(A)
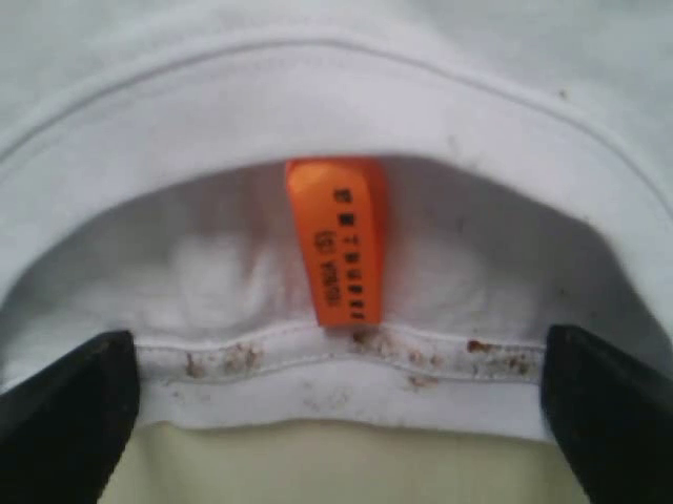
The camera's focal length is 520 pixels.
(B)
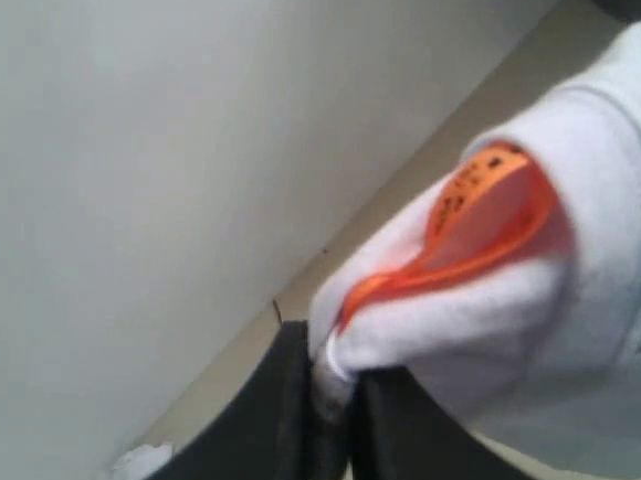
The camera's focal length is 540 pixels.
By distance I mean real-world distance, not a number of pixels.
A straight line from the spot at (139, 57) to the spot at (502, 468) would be 57.6 cm long.
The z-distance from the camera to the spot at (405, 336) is 9.7 cm.
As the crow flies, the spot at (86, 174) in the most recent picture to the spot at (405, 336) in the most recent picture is 61.2 cm.
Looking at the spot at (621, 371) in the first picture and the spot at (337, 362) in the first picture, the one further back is the spot at (337, 362) in the first picture.
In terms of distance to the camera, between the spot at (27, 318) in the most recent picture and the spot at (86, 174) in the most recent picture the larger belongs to the spot at (27, 318) in the most recent picture.
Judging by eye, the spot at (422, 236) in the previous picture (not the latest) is 10.1 cm from the camera.
